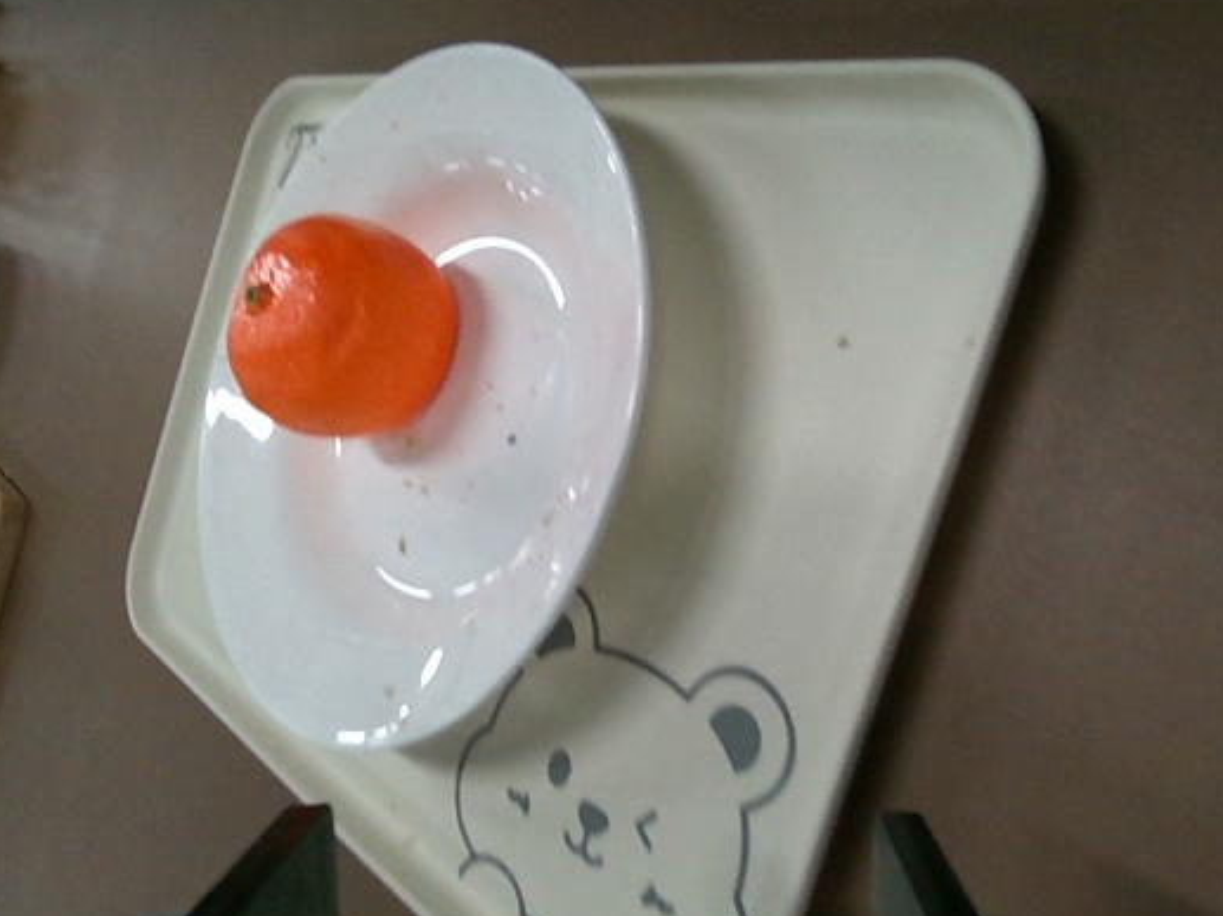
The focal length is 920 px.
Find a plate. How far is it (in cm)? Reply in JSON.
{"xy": [500, 185], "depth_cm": 30.6}
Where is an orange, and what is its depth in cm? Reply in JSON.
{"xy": [344, 323], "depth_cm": 28.1}
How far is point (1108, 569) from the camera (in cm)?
18.7
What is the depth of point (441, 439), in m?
0.32
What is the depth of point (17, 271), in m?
0.66
